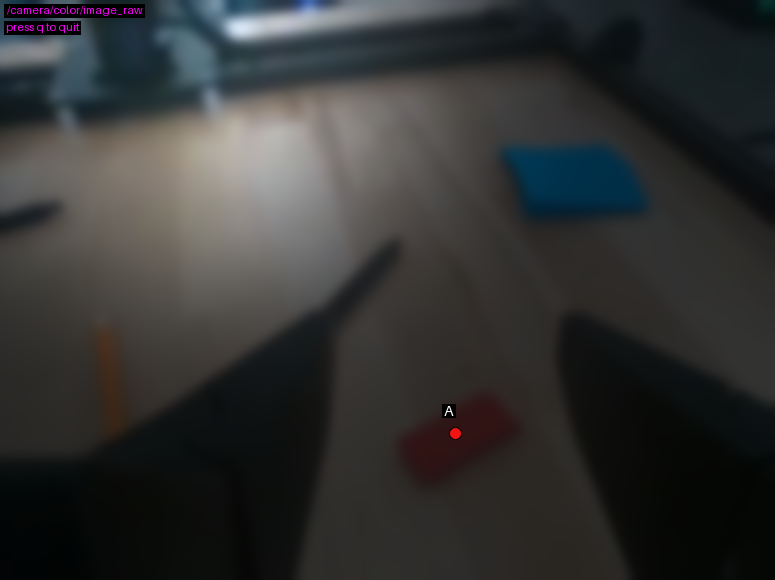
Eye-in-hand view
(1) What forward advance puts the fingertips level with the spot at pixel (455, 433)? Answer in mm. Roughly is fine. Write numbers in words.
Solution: One hundred three millimetres.
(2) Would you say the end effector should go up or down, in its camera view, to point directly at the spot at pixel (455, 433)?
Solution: Down.
